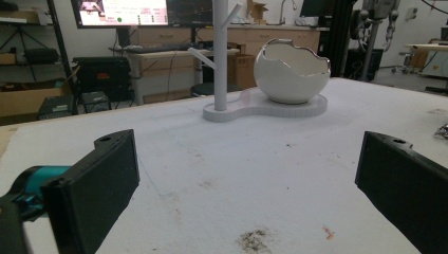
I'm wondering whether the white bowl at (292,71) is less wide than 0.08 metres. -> No.
